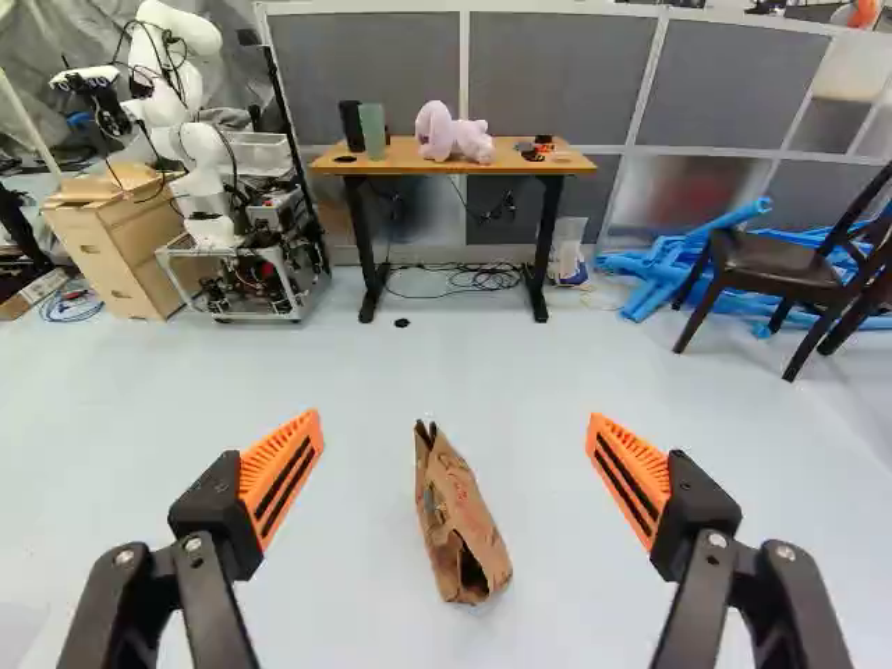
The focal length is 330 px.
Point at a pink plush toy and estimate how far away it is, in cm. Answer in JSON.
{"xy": [441, 135], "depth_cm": 122.6}
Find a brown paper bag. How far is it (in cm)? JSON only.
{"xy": [463, 540], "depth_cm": 66.7}
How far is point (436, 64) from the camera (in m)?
1.443
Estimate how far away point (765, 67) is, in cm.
144.5
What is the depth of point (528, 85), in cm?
151.7
